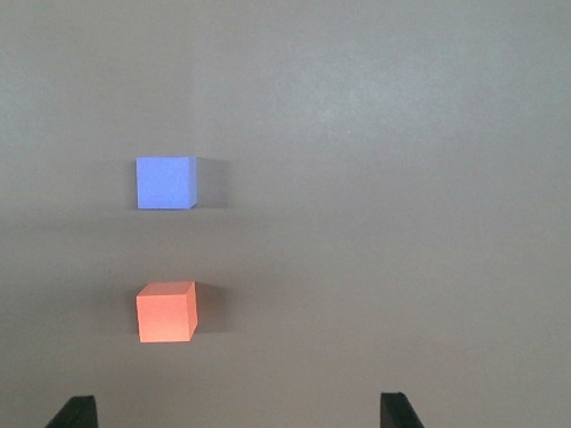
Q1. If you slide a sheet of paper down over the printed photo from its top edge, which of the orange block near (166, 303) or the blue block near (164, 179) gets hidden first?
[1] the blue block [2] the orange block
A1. [1] the blue block

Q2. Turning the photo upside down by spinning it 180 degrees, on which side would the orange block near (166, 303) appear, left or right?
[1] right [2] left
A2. [1] right

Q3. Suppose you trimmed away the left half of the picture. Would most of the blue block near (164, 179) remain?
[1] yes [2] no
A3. [2] no

